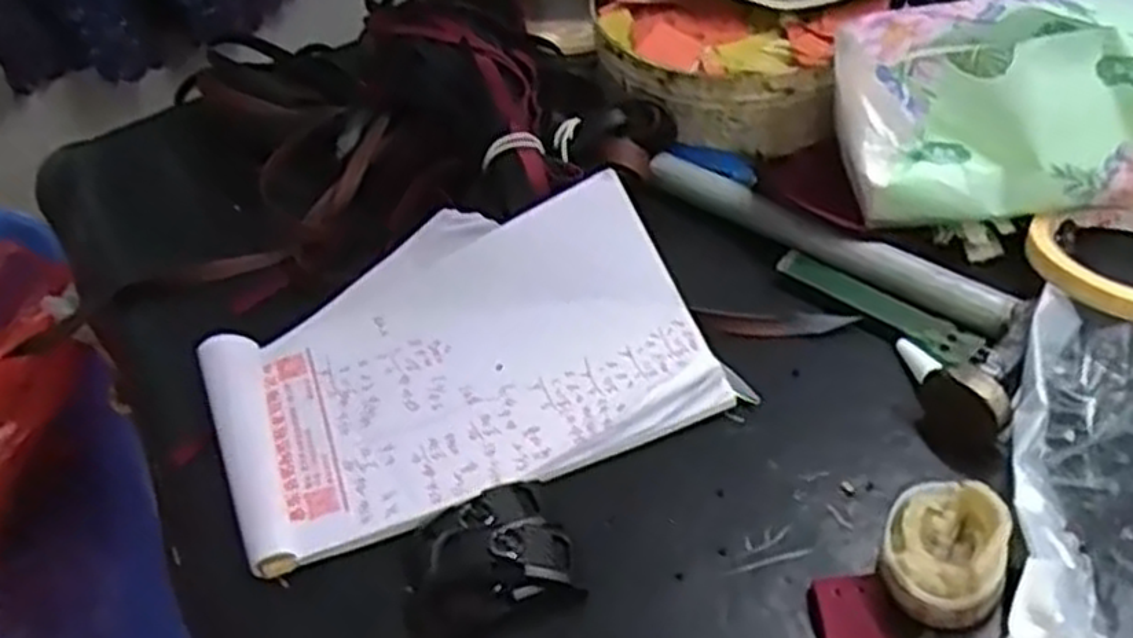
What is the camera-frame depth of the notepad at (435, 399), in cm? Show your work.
Edges: (220, 446), (674, 280)
Real size parallel to the image plane ≈ 22.0 cm
Apparent size = √((674 − 220)² + (446 − 280)²) = 483 px
Focal length ≈ 980 px
Distance = focal length × real size / apparent size = 980 × 22.0 / 483 = 44.6 cm
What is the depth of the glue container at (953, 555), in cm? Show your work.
Edges: (948, 480), (947, 629)
Real size parallel to the image plane ≈ 5.4 cm
Apparent size = √((948 − 947)² + (629 − 480)²) = 149 px
Distance = focal length × real size / apparent size = 980 × 5.4 / 149 = 35.5 cm
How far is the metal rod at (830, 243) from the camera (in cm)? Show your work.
Edges: (652, 166), (1010, 320)
Real size parallel to the image plane ≈ 19.2 cm
Apparent size = √((1010 − 652)² + (320 − 166)²) = 390 px
Distance = focal length × real size / apparent size = 980 × 19.2 / 390 = 48.2 cm
